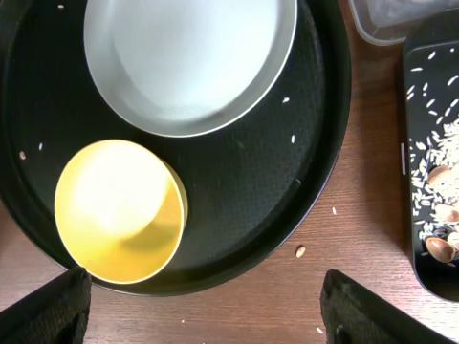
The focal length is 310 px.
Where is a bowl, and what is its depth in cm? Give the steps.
Position in the image: (120, 204)
Edge pixels: (64, 169), (173, 253)
Size in the image = √((173 − 64)² + (253 − 169)²) = 138 px
True size ≈ 12.4 cm
Depth = focal length × true size / size in the image = 310 × 12.4 / 138 = 27.9 cm
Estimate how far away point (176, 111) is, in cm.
28.3
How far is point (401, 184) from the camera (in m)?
0.24
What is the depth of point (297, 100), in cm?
25.5
